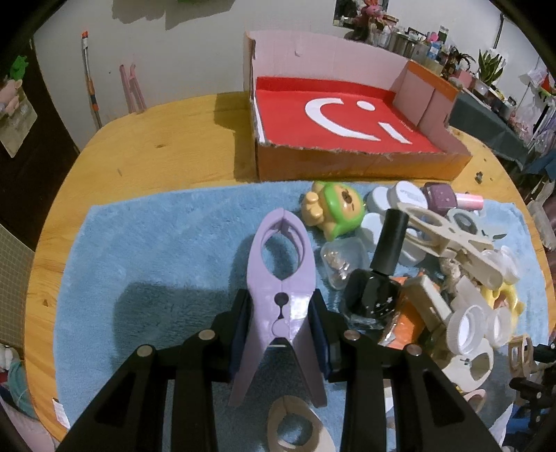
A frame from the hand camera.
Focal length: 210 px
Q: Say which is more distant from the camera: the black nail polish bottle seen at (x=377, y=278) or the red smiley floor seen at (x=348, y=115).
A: red smiley floor
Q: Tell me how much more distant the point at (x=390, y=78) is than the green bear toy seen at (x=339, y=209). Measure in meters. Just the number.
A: 0.114
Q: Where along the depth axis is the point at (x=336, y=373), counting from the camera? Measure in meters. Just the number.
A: 0.065
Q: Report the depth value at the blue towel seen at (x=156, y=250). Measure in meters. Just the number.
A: 0.152
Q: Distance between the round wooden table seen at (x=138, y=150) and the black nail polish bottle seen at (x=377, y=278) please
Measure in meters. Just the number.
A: 0.304
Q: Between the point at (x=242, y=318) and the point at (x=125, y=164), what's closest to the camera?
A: point at (x=242, y=318)
